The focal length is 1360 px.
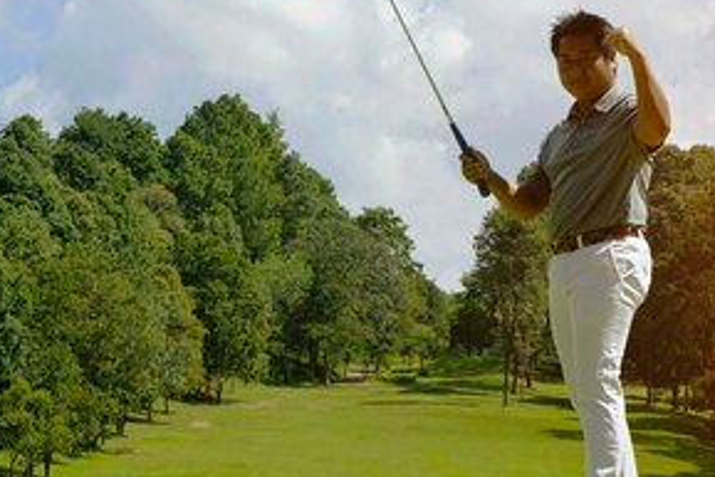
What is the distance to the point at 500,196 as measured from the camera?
9.49 m

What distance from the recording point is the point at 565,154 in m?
8.95

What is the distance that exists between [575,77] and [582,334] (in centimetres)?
167

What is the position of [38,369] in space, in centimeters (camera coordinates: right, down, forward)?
(-1782, 731, 7527)

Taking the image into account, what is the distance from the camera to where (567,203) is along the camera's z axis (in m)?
8.90

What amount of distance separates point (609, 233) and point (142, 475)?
2720 inches

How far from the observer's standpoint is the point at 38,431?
67.2 metres

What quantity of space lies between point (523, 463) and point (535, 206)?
7081cm

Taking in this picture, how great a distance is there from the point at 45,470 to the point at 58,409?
488 centimetres

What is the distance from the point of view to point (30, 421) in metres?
67.1

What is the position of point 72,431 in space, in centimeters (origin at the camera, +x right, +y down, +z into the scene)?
(-1578, 1069, 7461)

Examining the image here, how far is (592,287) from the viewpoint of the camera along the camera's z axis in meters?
8.75

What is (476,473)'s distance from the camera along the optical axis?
74704mm

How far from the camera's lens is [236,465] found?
78.1 m

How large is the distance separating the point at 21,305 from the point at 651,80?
241 feet

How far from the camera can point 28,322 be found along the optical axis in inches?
3109

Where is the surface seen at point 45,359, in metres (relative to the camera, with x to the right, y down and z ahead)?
(-17.55, 6.82, 75.94)
